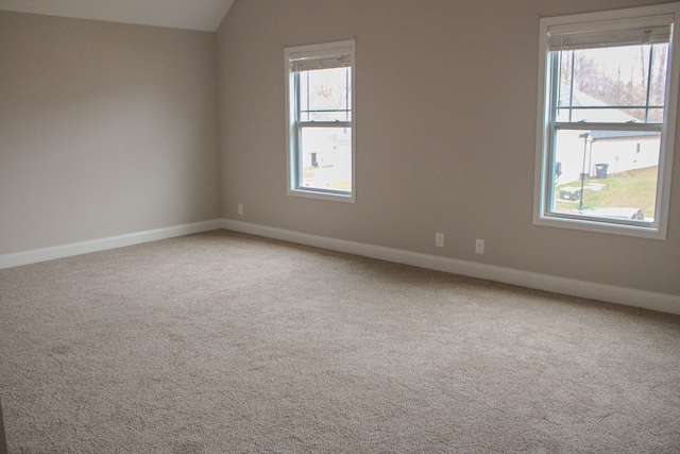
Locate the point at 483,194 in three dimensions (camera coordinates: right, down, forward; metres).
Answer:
(1.17, -0.27, 4.76)

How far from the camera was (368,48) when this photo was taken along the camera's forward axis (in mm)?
5285

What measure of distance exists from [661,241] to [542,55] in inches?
61.1

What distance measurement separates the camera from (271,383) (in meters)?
3.05

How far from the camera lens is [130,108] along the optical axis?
6.02 metres

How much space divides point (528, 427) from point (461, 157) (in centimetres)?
266

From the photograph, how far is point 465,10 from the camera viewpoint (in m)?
4.60

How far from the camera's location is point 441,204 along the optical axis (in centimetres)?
504

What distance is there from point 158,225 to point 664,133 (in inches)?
193

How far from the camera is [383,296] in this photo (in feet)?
14.6

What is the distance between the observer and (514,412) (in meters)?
2.75

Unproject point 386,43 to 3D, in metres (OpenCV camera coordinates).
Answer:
(0.41, -1.62, 5.15)

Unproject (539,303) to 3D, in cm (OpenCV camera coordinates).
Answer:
(145, 56, 425)

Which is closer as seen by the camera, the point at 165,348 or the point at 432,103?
the point at 165,348

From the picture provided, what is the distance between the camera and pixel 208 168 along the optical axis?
270 inches

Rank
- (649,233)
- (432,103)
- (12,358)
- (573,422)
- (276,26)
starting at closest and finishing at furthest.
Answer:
1. (573,422)
2. (12,358)
3. (649,233)
4. (432,103)
5. (276,26)

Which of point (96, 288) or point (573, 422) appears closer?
point (573, 422)

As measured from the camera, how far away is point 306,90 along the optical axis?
19.7 feet

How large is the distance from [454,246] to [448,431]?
2579mm

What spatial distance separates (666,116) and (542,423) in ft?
7.71

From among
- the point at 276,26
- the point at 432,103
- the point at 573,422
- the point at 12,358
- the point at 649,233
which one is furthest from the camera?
the point at 276,26

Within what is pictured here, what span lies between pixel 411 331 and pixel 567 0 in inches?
100

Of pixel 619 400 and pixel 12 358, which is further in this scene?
pixel 12 358
